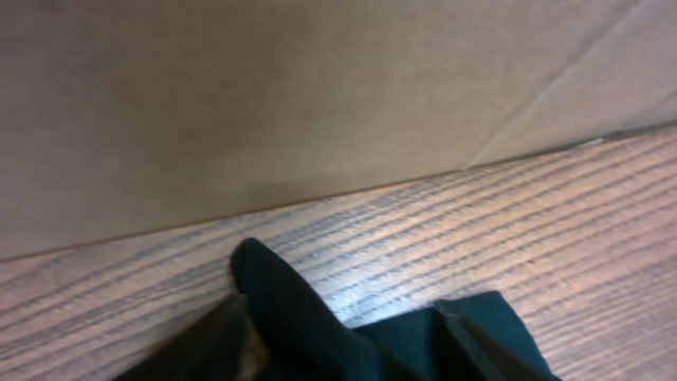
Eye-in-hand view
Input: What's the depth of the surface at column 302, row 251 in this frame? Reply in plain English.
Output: About 16.5 centimetres.
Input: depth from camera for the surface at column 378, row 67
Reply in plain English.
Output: Estimated at 9.2 centimetres.
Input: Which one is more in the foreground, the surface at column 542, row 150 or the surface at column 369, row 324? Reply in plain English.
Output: The nearer one is the surface at column 369, row 324.
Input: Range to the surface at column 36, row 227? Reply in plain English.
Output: The depth is 12.3 centimetres.
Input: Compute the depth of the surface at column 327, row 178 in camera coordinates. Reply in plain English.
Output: That's 15.4 centimetres.
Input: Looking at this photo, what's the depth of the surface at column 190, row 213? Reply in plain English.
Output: Depth: 15.0 centimetres.
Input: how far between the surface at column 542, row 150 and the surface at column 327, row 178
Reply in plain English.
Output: Looks like 14.1 centimetres.
